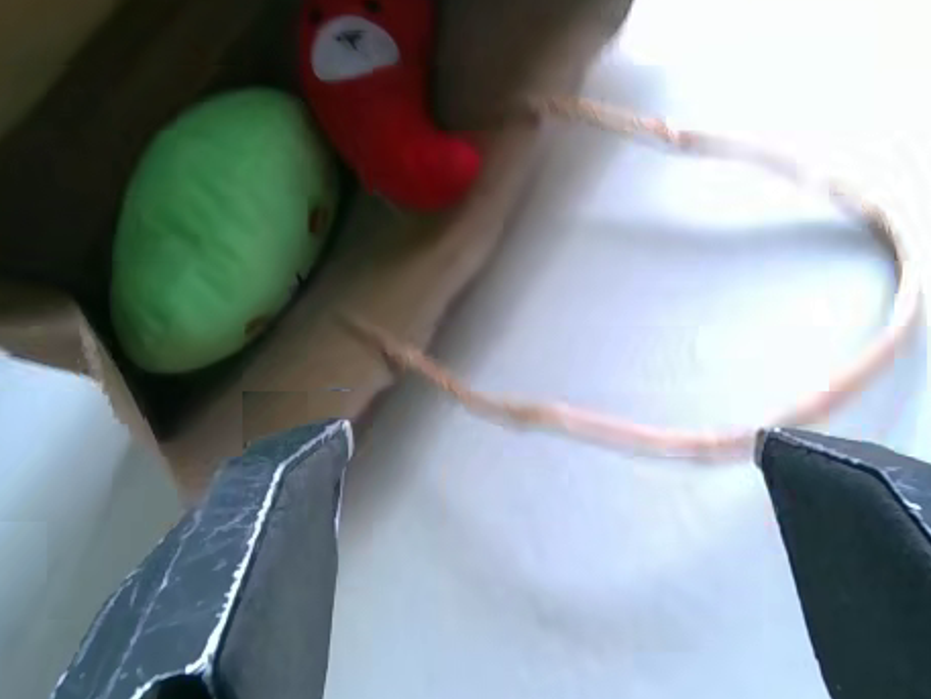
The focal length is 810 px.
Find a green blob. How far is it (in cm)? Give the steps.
Position in the image: (229, 206)
Edges: (148, 370), (286, 95)
Apparent span = √((286 − 148)² + (370 − 95)²) = 308 px
Real span ≈ 8.5 cm
Depth = focal length × real span / apparent span = 810 × 8.5 / 308 = 22.4 cm
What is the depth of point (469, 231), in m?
0.211
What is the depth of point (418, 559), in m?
0.189
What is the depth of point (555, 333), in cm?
19.5
